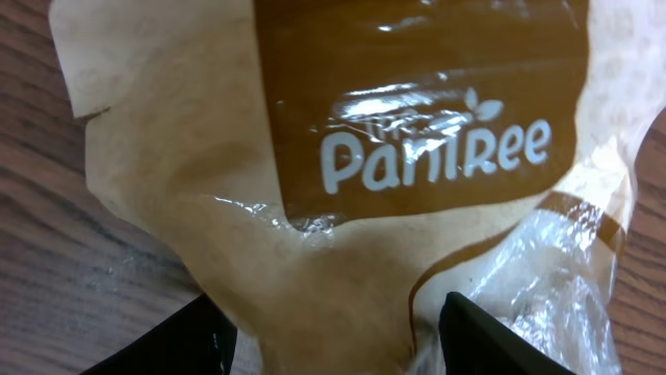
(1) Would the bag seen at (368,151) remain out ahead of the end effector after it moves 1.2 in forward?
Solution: no
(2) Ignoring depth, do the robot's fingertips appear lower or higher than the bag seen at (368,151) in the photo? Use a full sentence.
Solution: In the photo, the robot's fingertips appear lower than the bag seen at (368,151).
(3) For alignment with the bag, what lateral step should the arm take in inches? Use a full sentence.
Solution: The left-right offset of the bag with respect to the end effector is 0.4 in to the right.
